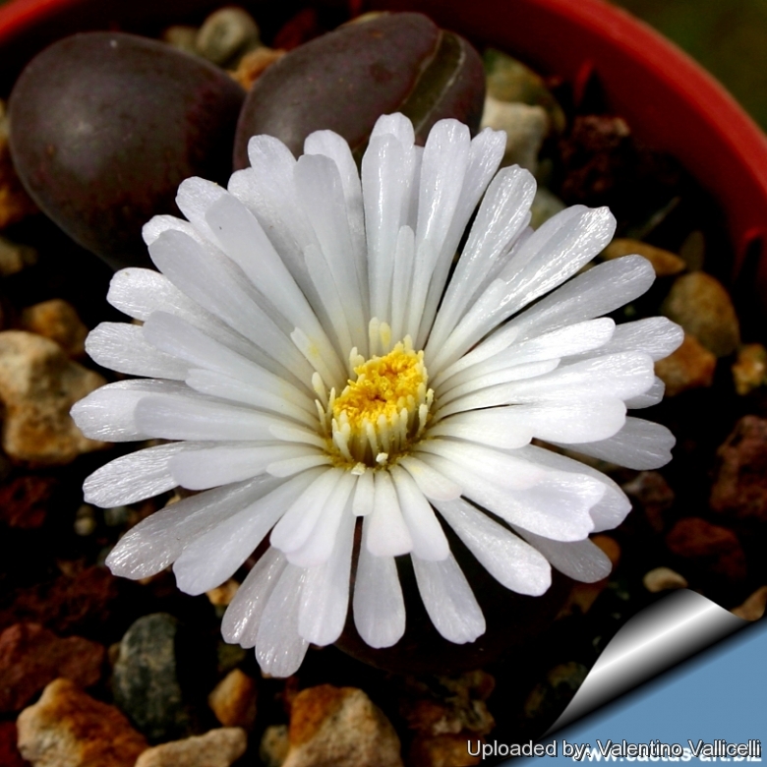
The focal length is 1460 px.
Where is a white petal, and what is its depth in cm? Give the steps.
Position in the image: (484, 244)
Opposite edges: (429, 350), (523, 171)
Span in pixels = sqrt((523 - 429)^2 + (350 - 171)^2) = 202 px
Physical span: about 1.1 cm
Distance from the camera = focal length * physical span / span in pixels = 1460 * 1.1 / 202 = 8.0 cm
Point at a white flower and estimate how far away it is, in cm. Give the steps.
Position in the image: (372, 385)
Opposite edges: (87, 484), (667, 322)
Span in pixels = sqrt((667 - 87)^2 + (484 - 322)^2) = 602 px
Physical span: about 3.1 cm
Distance from the camera = focal length * physical span / span in pixels = 1460 * 3.1 / 602 = 7.5 cm
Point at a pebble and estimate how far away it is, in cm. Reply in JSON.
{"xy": [150, 678], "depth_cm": 9.0}
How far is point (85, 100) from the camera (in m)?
0.10
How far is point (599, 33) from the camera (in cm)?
11.2
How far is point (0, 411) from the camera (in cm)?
9.8
